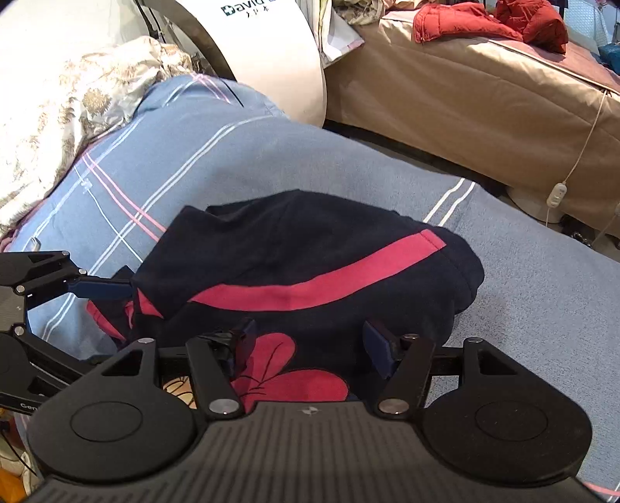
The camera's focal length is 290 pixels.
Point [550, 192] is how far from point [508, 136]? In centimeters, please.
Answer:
22.2 centimetres.
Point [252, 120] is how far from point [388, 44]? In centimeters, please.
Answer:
62.0 centimetres.
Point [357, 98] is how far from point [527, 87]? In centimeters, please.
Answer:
60.4 centimetres.
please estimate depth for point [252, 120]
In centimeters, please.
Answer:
37.2 centimetres.
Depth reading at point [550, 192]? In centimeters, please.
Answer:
64.2 centimetres.
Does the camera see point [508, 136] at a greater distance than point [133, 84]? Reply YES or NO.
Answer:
YES.
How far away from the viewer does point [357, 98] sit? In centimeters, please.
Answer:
92.5 centimetres.
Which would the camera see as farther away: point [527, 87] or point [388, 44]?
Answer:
Point [388, 44].
